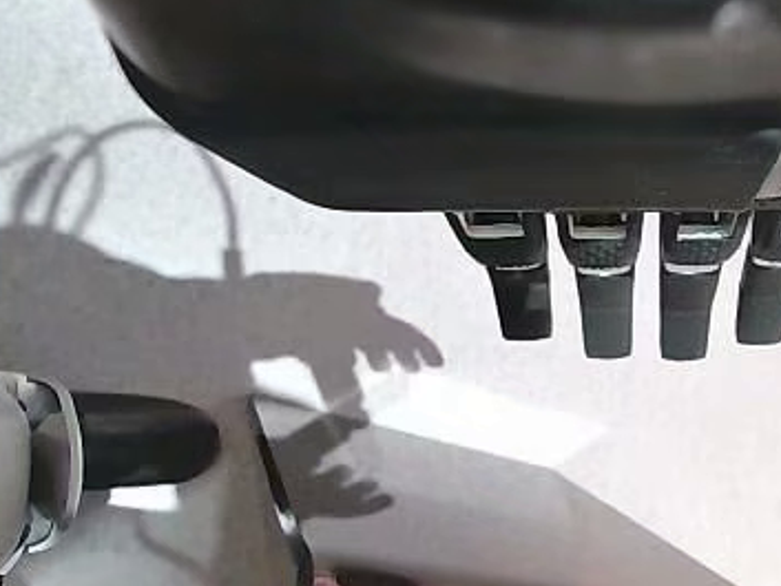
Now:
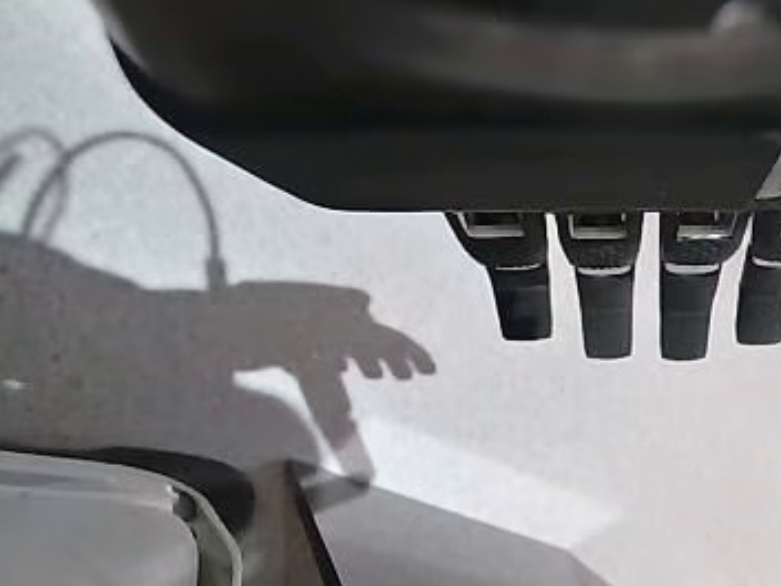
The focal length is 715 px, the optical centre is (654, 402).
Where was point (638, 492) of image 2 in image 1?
[621, 406]
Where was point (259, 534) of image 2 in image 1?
[231, 470]
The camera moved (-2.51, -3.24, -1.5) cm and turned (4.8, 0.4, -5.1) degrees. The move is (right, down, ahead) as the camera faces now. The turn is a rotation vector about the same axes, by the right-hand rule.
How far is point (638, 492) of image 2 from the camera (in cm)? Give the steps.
Match in image 1: (621, 406)
Lens distortion: small
With the camera's turn undone = (621, 406) rotated by (-4.8, -0.4, 5.1) degrees = (613, 463)
Parallax in y = 463 - 492 = -29 px
Pixels from centre = 463 - 402 = 61 px
Depth = (focal length * move down - pixels from centre * move ahead) / parallax = (715 * (-3.24) - 61 * (-1.5)) / (-29) = (-2316.6 - (-91.5)) / (-29) = -2225.1 / (-29) = 76.7 cm
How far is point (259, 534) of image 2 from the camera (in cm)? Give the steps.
Match in image 1: (231, 470)
Lens distortion: small
With the camera's turn undone = (231, 470) rotated by (-4.8, -0.4, 5.1) degrees = (213, 493)
Parallax in x = 213 - 259 = -46 px
Pixels from centre = 213 - 654 = -441 px
Depth = (focal length * move right - pixels from centre * move ahead) / parallax = (715 * (-2.51) - (-441) * (-1.5)) / (-46) = (-1794.65 - 661.5) / (-46) = -2456.15 / (-46) = 53.4 cm
